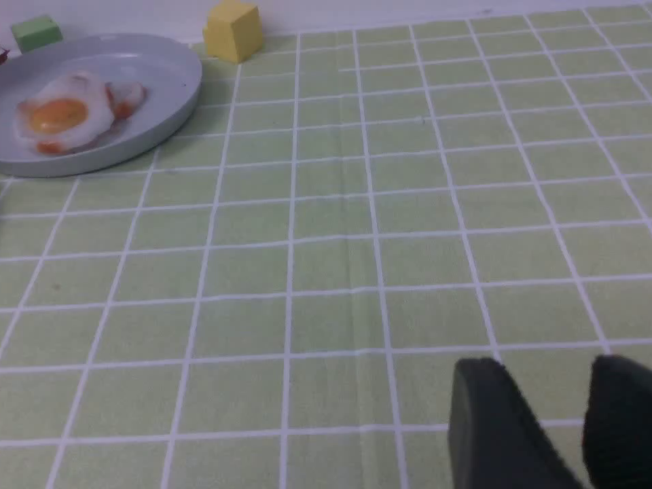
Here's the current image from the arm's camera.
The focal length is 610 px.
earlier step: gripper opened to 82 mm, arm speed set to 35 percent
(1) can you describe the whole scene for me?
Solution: a greenish surface with a grid of pale lines fills most of the view. in the top left there's a grey round dish with what looks like a fried egg on it, with a green block and a yellow block near it. dark gripper fingers poke in at the bottom right.
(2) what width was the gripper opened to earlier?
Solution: it was opened to 82 mm.
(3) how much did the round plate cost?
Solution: can't tell from the photo
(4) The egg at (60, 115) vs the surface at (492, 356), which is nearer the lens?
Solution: surface at (492, 356)
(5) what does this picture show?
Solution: a gripper's view of a tiled-looking green surface with a fried egg on a grey dish and a couple of coloured blocks at the far side.
